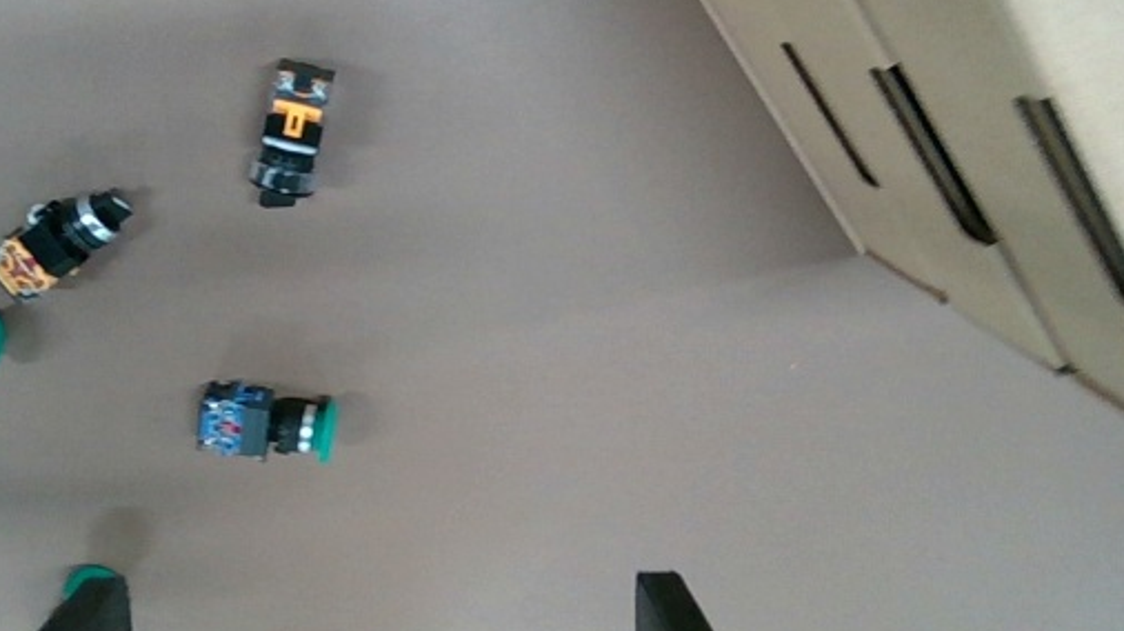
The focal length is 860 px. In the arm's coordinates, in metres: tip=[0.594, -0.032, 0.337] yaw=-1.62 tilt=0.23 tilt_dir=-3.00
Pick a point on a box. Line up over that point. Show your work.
Box: pixel (971, 27)
Where the gripper would land: (389, 182)
Offset right in the picture ≈ 0.171 m
Offset up in the picture ≈ 0.096 m
Picture right, in the arm's axes = (cos(yaw), sin(yaw)) = (cos(-1.62), sin(-1.62)) = (-0.049, -0.999)
Picture up, in the arm's axes = (-sin(yaw), cos(yaw)) = (0.999, -0.049)
Move = offset right × picture right + offset up × picture up = 0.171 × (-0.049, -0.999) + 0.096 × (0.999, -0.049) = (0.088, -0.176) m
Target = tip + move = (0.594, -0.032) + (0.088, -0.176) = (0.682, -0.208) m
Length of the move = √(0.088² + (-0.176)²) = 0.197 m
Lined up to begin with (within 0.02 m)? 0.197 ≥ 0.02, so no
